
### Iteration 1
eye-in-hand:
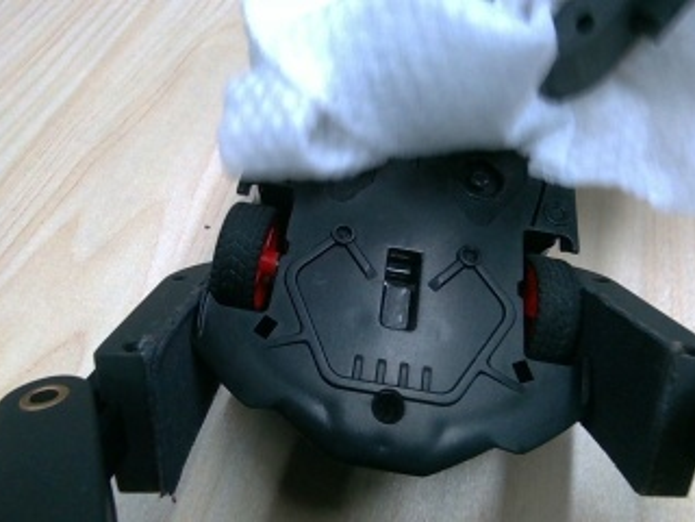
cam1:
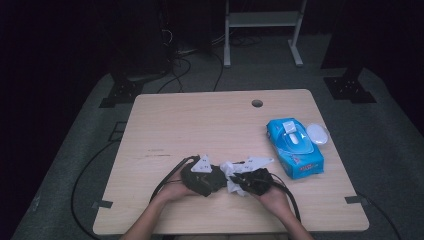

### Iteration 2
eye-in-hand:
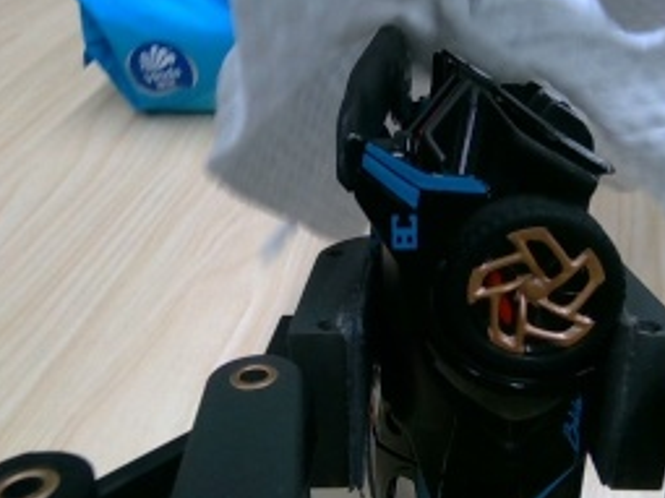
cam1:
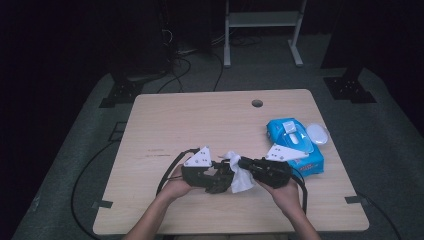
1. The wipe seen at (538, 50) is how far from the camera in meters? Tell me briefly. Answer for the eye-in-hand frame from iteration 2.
About 0.082 m from the camera.
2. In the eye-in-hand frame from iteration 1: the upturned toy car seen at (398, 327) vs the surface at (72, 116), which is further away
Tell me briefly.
I think the surface at (72, 116).
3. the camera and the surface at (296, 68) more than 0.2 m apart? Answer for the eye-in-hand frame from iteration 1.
No
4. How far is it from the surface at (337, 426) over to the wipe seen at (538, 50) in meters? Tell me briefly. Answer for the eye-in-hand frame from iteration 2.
Somewhere around 0.062 m.
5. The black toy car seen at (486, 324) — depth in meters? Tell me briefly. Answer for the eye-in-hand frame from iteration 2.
I'd say 0.074 m.
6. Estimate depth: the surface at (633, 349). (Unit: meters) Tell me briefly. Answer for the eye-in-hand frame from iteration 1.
I'd estimate 0.067 m.
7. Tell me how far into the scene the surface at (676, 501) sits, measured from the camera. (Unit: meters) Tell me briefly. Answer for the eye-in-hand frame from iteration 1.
Its depth is about 0.083 m.
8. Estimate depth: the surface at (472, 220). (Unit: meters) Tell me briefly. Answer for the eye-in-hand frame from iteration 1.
It's about 0.081 m away.
